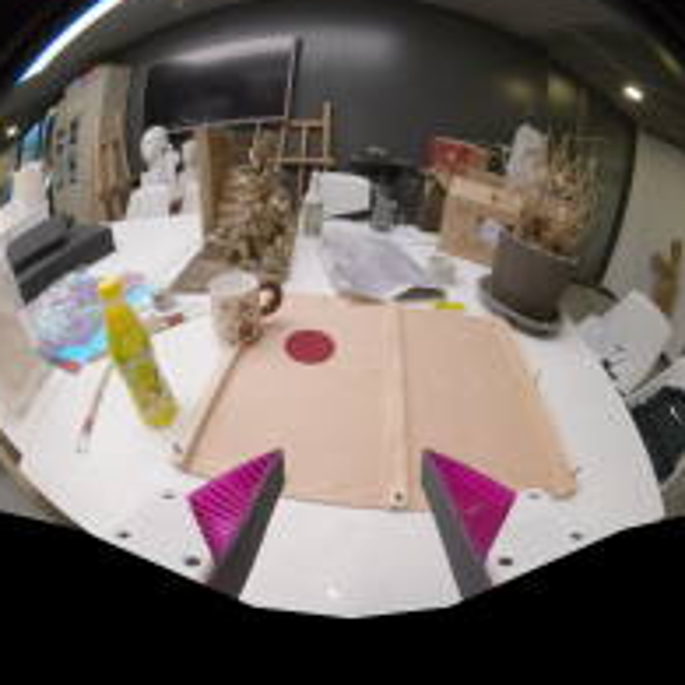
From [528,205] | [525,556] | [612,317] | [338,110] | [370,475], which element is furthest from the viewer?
[338,110]

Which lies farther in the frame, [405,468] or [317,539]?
[405,468]

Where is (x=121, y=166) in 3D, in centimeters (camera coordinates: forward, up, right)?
(223.7, 191.6, -246.3)

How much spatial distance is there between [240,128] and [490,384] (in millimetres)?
2996

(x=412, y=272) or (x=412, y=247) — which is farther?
(x=412, y=247)

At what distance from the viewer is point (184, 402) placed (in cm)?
42.6

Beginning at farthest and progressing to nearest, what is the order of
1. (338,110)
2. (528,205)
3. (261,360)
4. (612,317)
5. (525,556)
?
1. (338,110)
2. (612,317)
3. (528,205)
4. (261,360)
5. (525,556)

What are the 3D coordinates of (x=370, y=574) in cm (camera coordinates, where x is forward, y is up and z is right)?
(26.1, -25.2, 2.8)

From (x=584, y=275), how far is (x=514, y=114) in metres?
2.657

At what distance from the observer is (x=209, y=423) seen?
1.322ft

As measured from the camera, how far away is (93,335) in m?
0.498

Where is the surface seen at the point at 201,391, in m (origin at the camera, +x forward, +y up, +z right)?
(0.449, -0.078, -0.223)

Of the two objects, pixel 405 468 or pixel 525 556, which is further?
pixel 405 468

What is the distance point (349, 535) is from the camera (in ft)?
0.980

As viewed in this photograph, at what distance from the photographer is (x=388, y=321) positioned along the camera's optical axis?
633 mm

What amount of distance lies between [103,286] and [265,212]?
589 mm

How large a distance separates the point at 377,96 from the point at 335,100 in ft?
1.275

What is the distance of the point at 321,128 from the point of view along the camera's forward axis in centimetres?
233.5

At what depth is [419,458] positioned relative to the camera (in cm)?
38.6

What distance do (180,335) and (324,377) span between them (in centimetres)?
30.3

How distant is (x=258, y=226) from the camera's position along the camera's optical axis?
769mm

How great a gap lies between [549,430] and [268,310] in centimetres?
55.5

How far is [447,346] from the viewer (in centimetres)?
58.5
